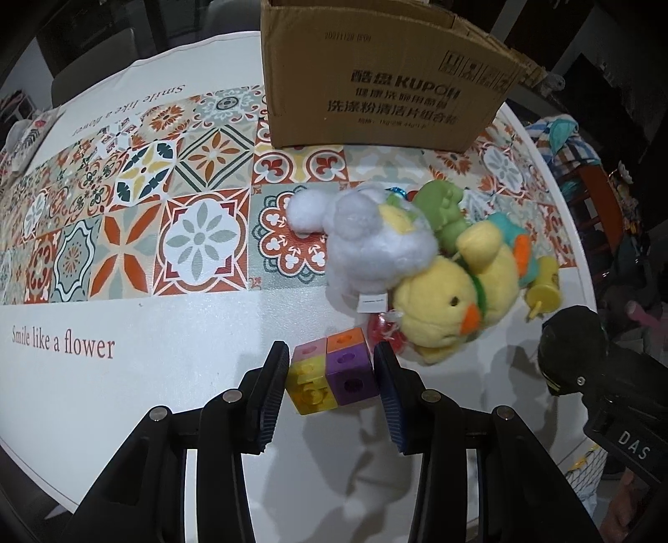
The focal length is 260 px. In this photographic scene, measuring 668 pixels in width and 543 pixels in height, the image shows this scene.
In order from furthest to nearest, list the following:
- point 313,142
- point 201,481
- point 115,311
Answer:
point 313,142, point 115,311, point 201,481

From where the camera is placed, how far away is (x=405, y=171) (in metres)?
0.238

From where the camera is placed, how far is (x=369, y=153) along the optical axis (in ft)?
0.767

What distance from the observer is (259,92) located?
0.232 metres

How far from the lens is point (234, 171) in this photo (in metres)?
0.202

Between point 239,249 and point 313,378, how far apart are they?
12.4cm

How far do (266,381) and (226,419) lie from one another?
24 mm

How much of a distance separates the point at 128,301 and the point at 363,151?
0.255m

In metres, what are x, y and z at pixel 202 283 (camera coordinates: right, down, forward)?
(-0.096, 0.003, 0.178)

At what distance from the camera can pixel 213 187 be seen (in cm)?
19.5

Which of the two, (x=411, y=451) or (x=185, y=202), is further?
(x=185, y=202)

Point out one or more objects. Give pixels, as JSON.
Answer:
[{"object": "white plush toy", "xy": [371, 237]}, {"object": "open cardboard box", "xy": [375, 84]}, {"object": "white table", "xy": [175, 366]}]

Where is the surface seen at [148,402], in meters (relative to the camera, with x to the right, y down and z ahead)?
(-0.142, 0.097, 0.147)

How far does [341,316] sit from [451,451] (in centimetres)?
14.7

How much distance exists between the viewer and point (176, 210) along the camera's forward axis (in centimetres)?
18.4

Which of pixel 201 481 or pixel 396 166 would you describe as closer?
pixel 201 481

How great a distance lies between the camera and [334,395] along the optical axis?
0.106 meters

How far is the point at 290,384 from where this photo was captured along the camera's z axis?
0.105 m
